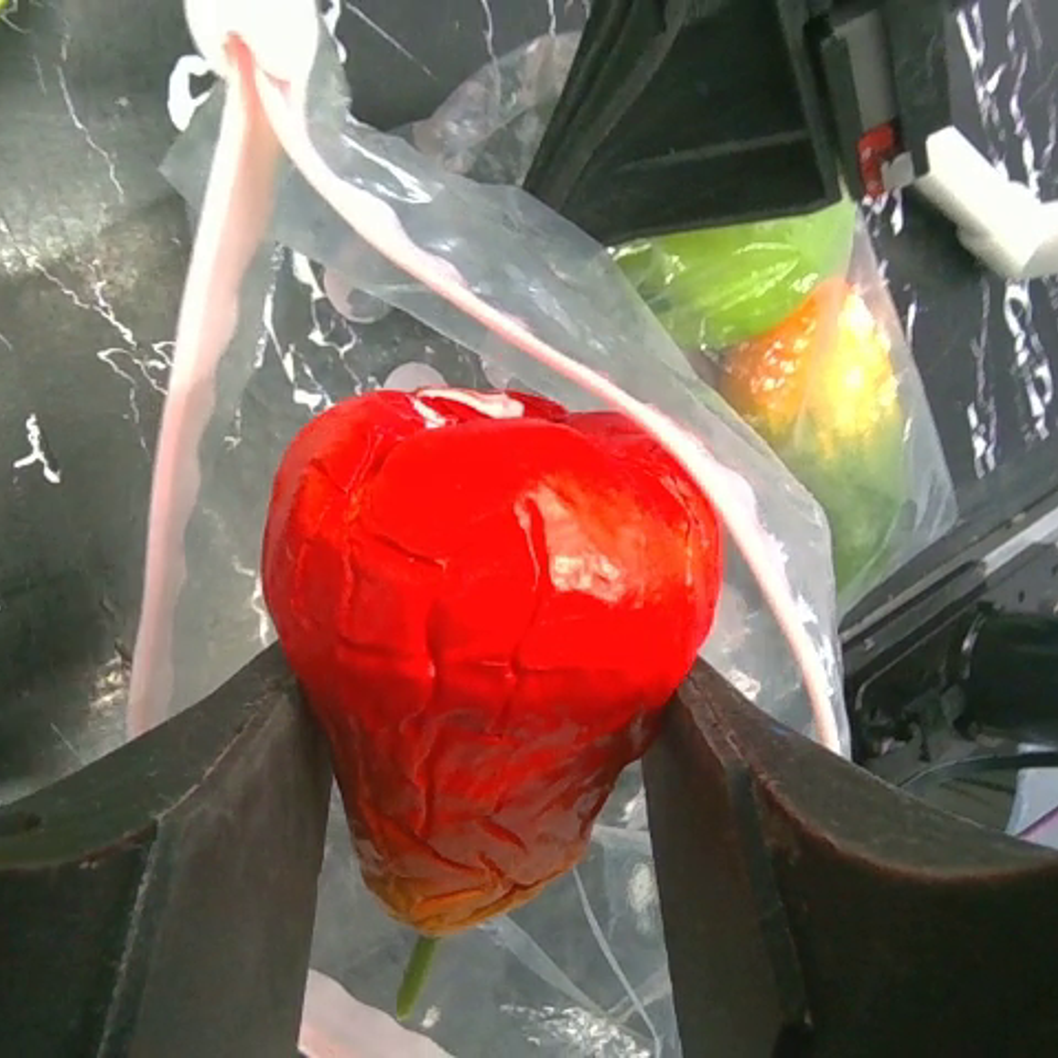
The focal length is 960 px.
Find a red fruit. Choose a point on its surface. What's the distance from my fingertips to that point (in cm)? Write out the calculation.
Where the fingertips would meet: pixel (487, 652), depth ≈ 14.9 cm
Red fruit: pixel (490, 549), depth ≈ 10.5 cm
Forward = object depth - fingertip depth = 10.5 - 14.9 = -4.4 cm
Right of the fingertips ≈ 0.1 cm
Down from the fingertips ≈ -1.6 cm
Distance = sqrt(forward^2 + right^2 + down^2) = sqrt((-4.4)^2 + 0.1^2 + (-1.6)^2) = 4.7 cm
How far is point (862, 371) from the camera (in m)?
0.31
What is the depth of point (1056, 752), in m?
0.42
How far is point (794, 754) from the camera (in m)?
0.09
